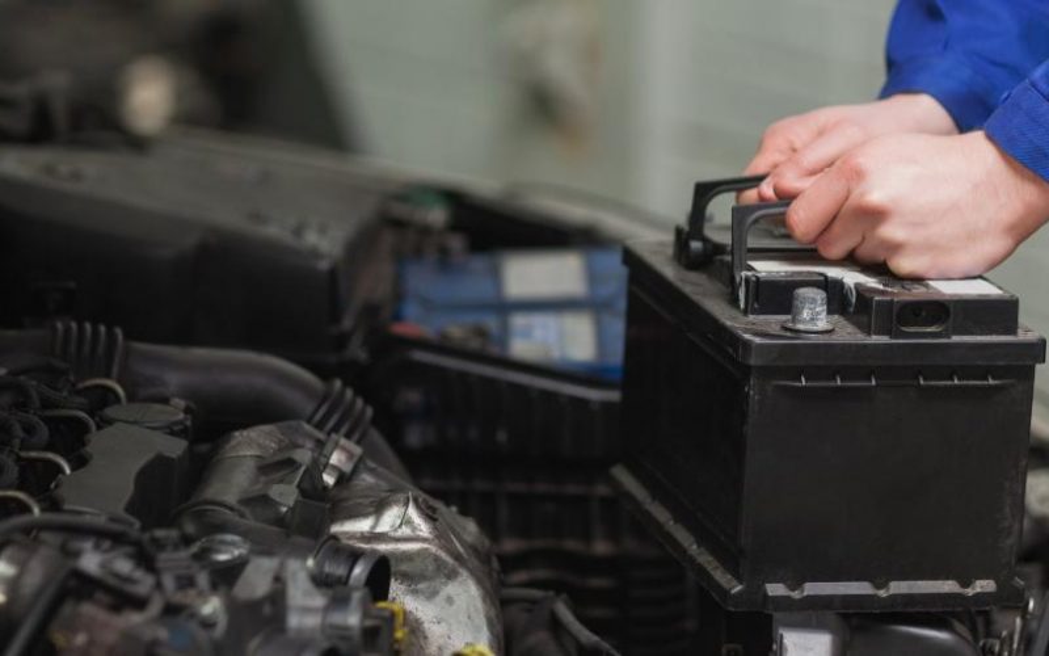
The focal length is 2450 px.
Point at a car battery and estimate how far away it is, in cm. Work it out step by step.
Pixel: (525, 305)
Endpoints: (401, 291), (624, 315)
Apparent size = √((624 - 401)² + (315 - 291)²) = 224 px
Physical size ≈ 18.5 cm
Distance = focal length × physical size / apparent size = 2450 × 18.5 / 224 = 202.3 cm
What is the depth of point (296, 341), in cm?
180.5
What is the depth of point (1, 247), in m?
1.779
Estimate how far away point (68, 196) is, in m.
1.817
